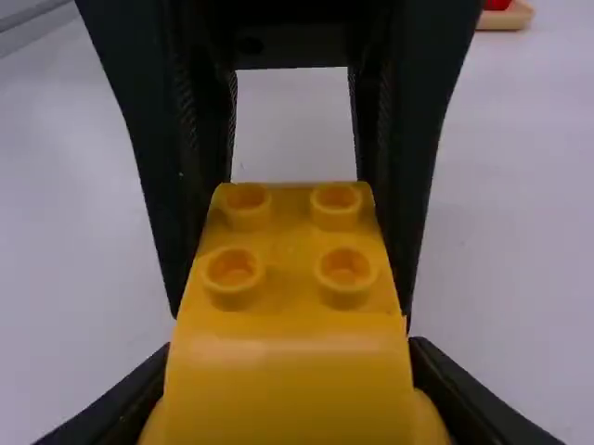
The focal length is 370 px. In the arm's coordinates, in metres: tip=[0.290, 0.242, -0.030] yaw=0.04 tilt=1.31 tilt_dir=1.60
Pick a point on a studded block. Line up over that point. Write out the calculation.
Studded block: pixel (289, 246)
Spot straight below the gripper: (300, 360)
Error right in the image ≈ -0.003 m
Error up in the image ≈ -0.002 m
Image right, in the arm's axes = (cos(yaw), sin(yaw)) = (cos(0.04), sin(0.04)) = (0.999, 0.040)
Image up, in the arm's axes = (-sin(yaw), cos(yaw)) = (-0.040, 0.999)
Move = error right × image right + error up × image up = -0.003 × (0.999, 0.040) + (-0.002) × (-0.040, 0.999) = (-0.003, -0.002) m
New position = tip + move = (0.290, 0.242) + (-0.003, -0.002) = (0.287, 0.240) m
Distance to move = √((-0.003)² + (-0.002)²) = 0.004 m
Lined up before the move (within 0.02 m)? 0.004 < 0.02, so yes
